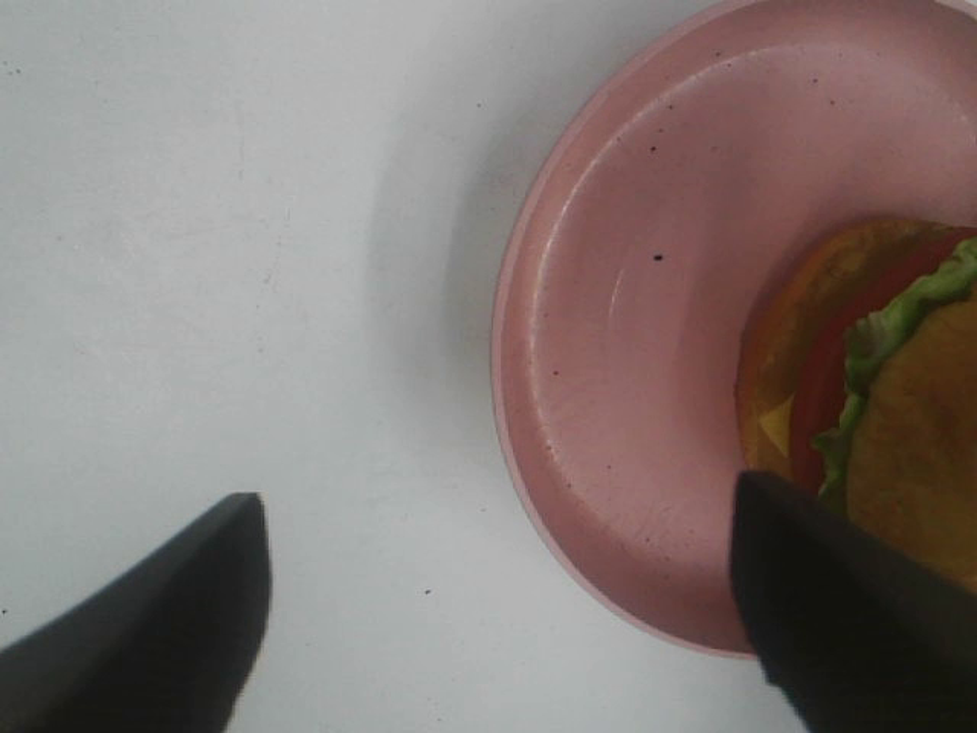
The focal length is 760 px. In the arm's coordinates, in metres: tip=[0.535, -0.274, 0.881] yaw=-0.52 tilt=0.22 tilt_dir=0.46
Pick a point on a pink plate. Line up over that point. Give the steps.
Pink plate: at (641, 351)
Where the gripper would land: (437, 383)
Gap right in the image ≈ 0.064 m
Gap up in the image ≈ 0.008 m
Image right, in the arm's axes = (cos(yaw), sin(yaw)) = (cos(-0.52), sin(-0.52)) = (0.868, -0.497)
Image up, in the arm's axes = (-sin(yaw), cos(yaw)) = (0.497, 0.868)
Move = gap right * image right + gap up * image up = 0.064 * (0.868, -0.497) + 0.008 * (0.497, 0.868) = (0.060, -0.025) m
Target = tip + move = (0.535, -0.274) + (0.060, -0.025) = (0.595, -0.299) m
Distance to move = sqrt(0.060^2 + (-0.025)^2) = 0.065 m
Lined up already (within 0.02 m)? 0.065 >= 0.02, so no
